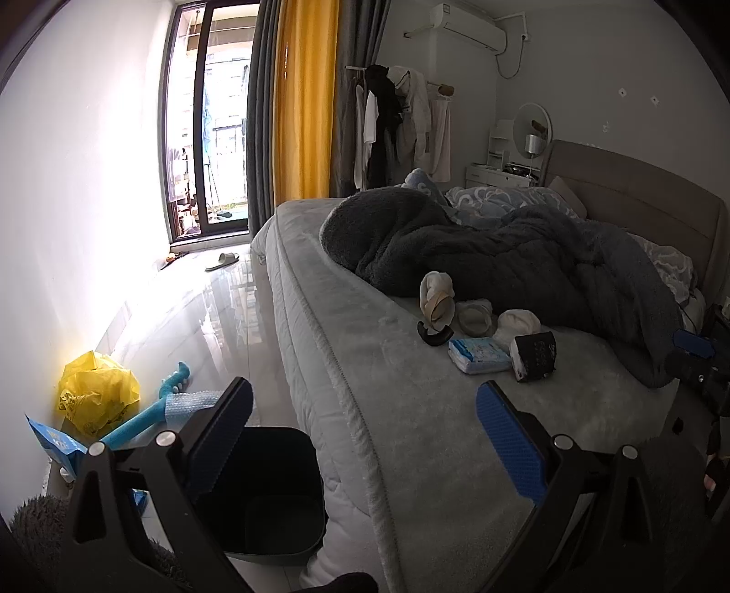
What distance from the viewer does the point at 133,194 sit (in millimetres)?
1195

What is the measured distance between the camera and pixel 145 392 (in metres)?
0.742

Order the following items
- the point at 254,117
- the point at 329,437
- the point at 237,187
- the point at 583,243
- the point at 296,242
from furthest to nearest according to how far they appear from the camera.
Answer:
the point at 237,187 > the point at 254,117 > the point at 296,242 > the point at 583,243 > the point at 329,437

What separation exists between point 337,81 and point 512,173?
5.371 feet

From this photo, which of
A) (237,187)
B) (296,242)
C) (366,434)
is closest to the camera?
(366,434)

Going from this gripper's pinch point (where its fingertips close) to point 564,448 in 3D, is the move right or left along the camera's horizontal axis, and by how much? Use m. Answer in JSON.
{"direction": "right", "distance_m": 0.061}

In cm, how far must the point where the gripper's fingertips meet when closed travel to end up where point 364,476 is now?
14.6

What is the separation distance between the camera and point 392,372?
317 millimetres

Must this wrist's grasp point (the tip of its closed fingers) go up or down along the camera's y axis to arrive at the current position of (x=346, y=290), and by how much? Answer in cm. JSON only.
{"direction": "up", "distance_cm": 5.6}

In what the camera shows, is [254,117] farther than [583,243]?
Yes

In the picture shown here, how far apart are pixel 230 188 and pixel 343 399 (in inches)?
91.94

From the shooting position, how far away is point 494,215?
782mm

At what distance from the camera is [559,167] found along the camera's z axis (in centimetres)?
157.6

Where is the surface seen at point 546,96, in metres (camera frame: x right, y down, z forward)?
(1.602, -1.793, 1.532)

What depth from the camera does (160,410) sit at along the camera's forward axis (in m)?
0.642

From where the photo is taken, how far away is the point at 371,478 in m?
0.209

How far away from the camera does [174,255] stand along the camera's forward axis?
1847 mm

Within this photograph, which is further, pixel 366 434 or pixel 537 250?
pixel 537 250

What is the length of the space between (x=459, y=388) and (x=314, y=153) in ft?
6.494

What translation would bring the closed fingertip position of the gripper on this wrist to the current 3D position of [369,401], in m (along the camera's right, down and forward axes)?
(0.008, 0.070, 0.152)

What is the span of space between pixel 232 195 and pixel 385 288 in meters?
2.168

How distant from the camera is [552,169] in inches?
64.48

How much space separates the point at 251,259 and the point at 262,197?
455 mm

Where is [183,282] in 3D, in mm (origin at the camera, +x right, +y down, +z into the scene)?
(-1105, -125, 1473)

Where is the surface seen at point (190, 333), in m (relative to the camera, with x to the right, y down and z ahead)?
(-0.752, 0.137, 1.060)

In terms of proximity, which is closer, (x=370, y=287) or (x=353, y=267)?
(x=370, y=287)

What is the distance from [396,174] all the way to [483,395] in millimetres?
2259
